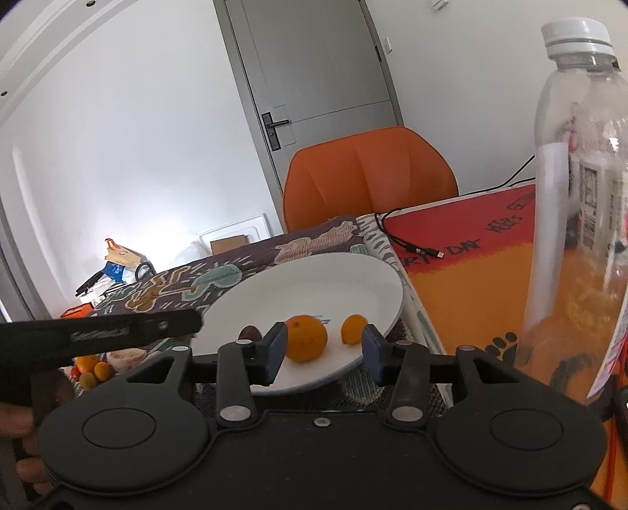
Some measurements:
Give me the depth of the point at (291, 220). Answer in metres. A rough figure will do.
about 0.74 m
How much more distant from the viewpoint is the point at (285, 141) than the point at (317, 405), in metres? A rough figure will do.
about 1.38 m
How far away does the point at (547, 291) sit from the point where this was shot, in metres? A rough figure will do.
about 0.13 m
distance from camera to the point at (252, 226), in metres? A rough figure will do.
about 1.75 m
